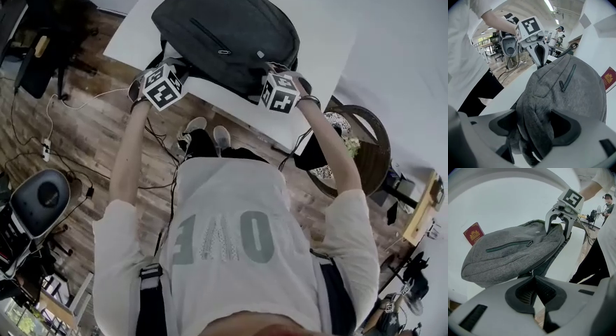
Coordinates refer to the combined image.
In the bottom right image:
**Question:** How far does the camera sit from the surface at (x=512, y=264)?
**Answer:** 4.2 in

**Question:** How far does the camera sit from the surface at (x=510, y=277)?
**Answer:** 4.0 in

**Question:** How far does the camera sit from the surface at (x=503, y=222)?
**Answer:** 16.6 in

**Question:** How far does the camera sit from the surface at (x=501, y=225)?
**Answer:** 16.9 in

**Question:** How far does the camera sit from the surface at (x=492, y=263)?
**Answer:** 4.3 in

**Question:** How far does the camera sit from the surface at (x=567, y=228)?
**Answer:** 6.2 in

